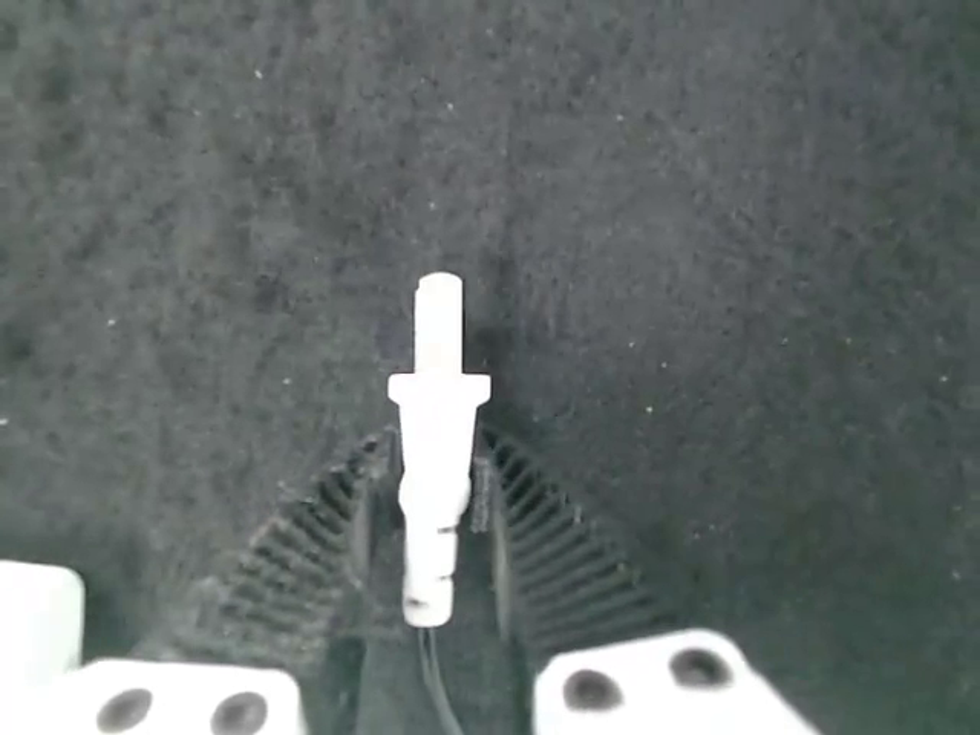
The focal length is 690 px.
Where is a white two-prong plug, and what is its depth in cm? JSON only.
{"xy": [437, 391], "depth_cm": 10.9}
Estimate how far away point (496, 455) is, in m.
0.116
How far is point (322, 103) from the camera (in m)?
0.115
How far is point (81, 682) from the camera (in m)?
0.074
